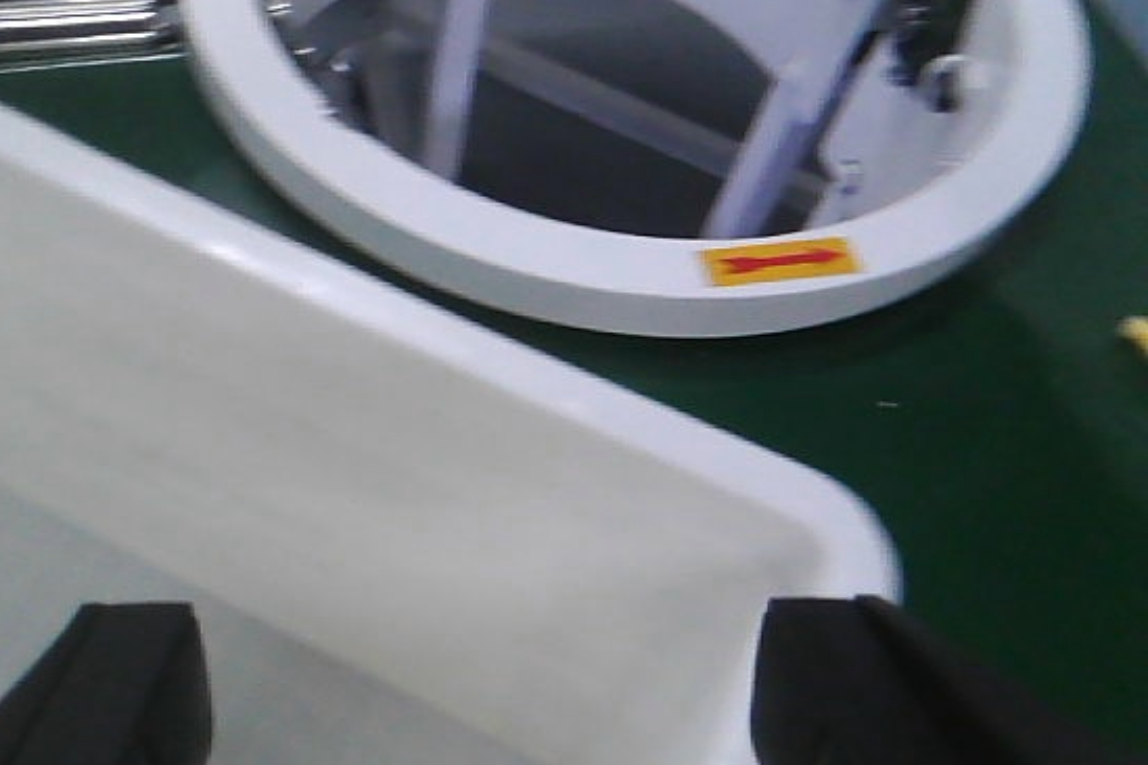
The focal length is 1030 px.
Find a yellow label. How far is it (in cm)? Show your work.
Location: (781, 260)
Edges: (706, 269), (858, 255)
Span in pixels = √((858 − 706)² + (269 − 255)²) = 153 px
Real span ≈ 8.0 cm
Depth = focal length × real span ÷ span in pixels = 1030 × 8.0 ÷ 153 = 53.9 cm
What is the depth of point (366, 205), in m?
0.505
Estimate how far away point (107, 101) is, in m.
0.598
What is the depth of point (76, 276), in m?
0.260
